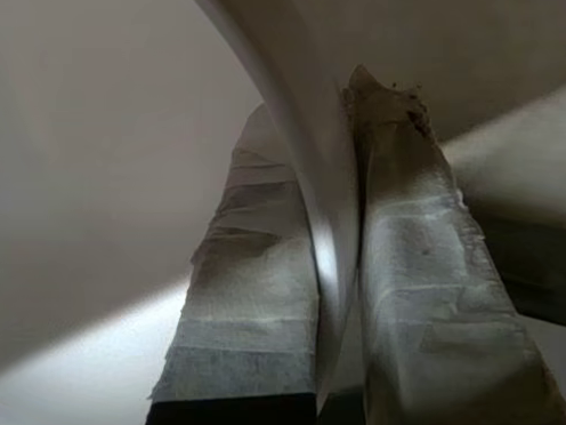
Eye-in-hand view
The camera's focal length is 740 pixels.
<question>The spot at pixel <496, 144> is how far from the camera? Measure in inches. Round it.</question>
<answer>The spot at pixel <496, 144> sits about 26 in away.</answer>
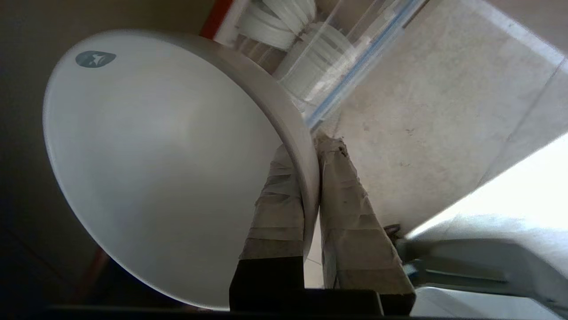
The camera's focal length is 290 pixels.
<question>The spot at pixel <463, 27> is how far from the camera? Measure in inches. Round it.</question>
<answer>The spot at pixel <463, 27> sits about 20 in away.</answer>
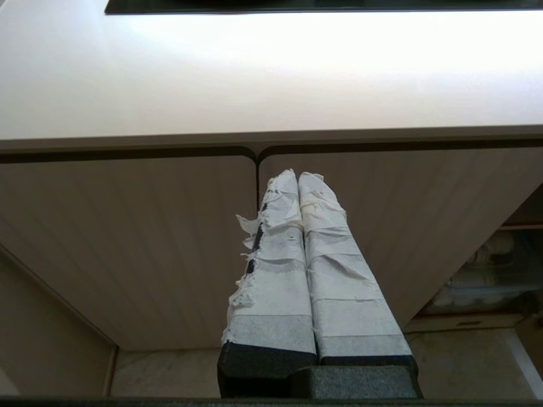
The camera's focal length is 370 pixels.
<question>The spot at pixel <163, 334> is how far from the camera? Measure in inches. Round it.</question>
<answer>The spot at pixel <163, 334> sits about 38 in away.</answer>
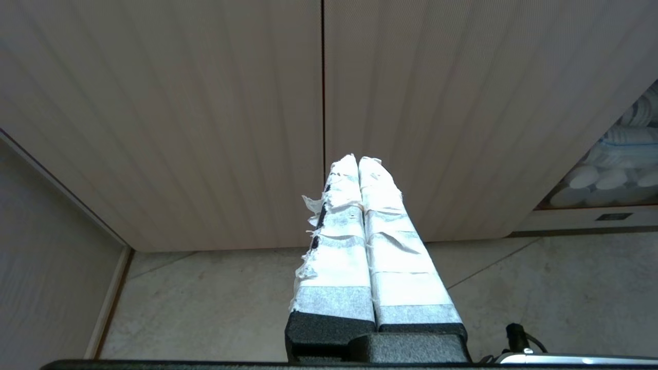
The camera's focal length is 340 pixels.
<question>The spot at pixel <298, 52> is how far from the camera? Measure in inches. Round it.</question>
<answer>The spot at pixel <298, 52> sits about 14 in away.</answer>
